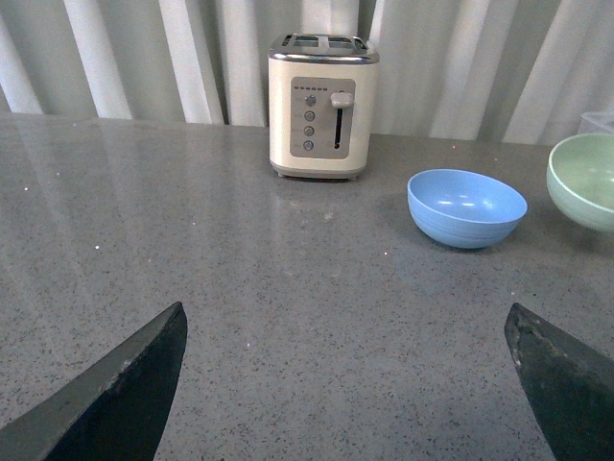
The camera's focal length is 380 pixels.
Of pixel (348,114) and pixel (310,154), pixel (310,154) is lower.
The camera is twenty-five centimetres above the table.
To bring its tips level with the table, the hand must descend eighteen centimetres.
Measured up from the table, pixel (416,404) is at zero centimetres.
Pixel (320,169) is three centimetres above the table.
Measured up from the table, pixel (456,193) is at three centimetres.
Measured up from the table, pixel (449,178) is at five centimetres.
